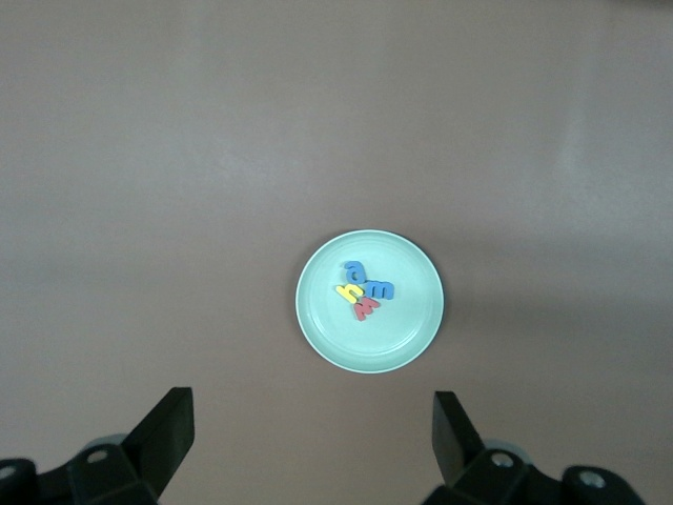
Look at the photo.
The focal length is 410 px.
**Question:** Depth estimate for point (93, 433), please. (in mm) No need to be exact. Leave out the unit.
**Answer:** 633

**Question:** How far into the scene is point (510, 388), counting from the camera? (in mm) No need to be exact. Leave out the unit.
**Answer:** 586

**Question:** What is the depth value of point (468, 404)? (in mm) No need to be exact. Leave out the unit.
**Answer:** 593

**Question:** From this vantage point, how far off is point (42, 446)? (in mm) No need to be exact. Leave out the unit.
**Answer:** 639

